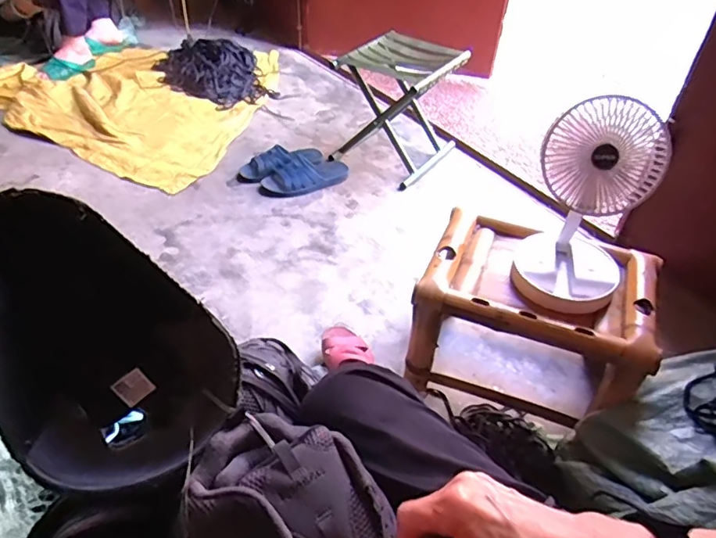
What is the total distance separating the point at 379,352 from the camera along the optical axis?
1.06 m

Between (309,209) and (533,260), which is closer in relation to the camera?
(533,260)

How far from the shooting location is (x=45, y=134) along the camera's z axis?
5.419 ft

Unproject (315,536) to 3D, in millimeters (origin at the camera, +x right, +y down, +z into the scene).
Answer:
(-29, 181, 363)

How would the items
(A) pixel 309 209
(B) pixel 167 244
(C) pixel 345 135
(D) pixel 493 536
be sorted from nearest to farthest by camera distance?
(D) pixel 493 536, (B) pixel 167 244, (A) pixel 309 209, (C) pixel 345 135

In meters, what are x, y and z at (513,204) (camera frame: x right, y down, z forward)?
(0.438, -0.181, 1.503)

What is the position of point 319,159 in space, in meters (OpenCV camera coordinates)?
(-0.116, -0.329, 1.602)

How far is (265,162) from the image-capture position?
4.947 ft

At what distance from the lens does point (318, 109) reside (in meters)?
1.87

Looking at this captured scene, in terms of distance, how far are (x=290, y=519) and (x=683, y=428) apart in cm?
64.5

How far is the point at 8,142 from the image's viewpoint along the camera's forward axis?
161.6 cm

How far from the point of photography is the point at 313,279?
1227mm

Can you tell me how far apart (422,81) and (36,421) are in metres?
1.18

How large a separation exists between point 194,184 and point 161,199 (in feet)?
0.33

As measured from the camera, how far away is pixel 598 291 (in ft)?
2.74

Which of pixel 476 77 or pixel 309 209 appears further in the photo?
pixel 476 77

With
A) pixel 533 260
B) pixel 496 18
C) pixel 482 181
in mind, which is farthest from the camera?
pixel 496 18

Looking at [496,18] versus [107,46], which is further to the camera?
[107,46]

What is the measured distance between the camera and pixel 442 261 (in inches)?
34.93

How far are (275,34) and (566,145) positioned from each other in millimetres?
2052

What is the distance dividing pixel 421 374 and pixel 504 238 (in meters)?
0.29

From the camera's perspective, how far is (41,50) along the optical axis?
2.09m

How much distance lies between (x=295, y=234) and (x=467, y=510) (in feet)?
3.47
